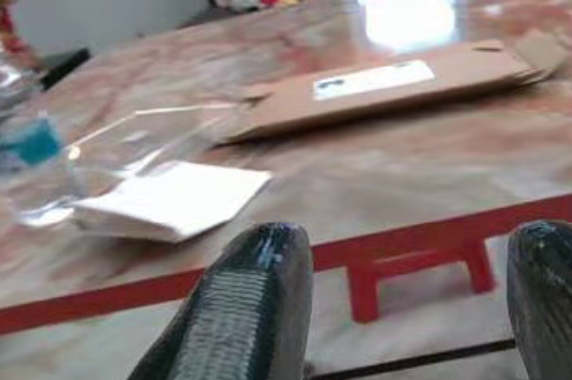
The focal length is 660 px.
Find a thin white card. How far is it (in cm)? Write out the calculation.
Position in the image: (403, 73)
Opposite edges: (314, 91), (429, 68)
Apparent size = √((429 - 314)² + (91 - 68)²) = 117 px
Physical size ≈ 10.4 cm
Distance = focal length × physical size / apparent size = 660 × 10.4 / 117 = 58.7 cm
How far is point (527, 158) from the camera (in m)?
0.42
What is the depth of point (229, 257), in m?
0.08
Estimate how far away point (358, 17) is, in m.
0.95
